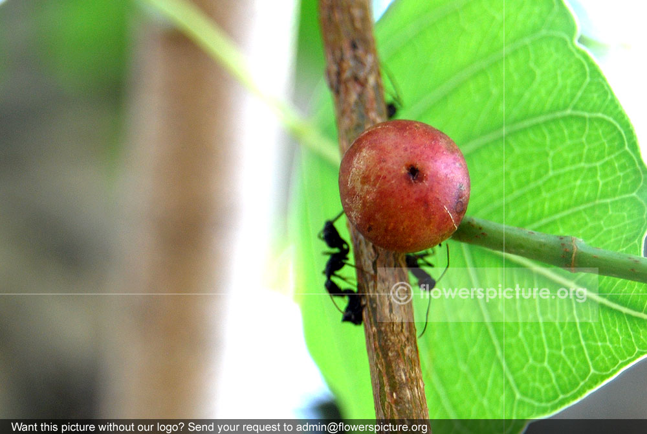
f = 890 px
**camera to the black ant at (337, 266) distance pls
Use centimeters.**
9.1 centimeters, roughly.

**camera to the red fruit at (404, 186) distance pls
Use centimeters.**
6.7 centimeters, roughly.

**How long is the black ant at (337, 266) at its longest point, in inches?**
around 0.4 inches

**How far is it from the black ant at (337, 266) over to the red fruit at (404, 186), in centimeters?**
I'd say 2.5 centimeters.

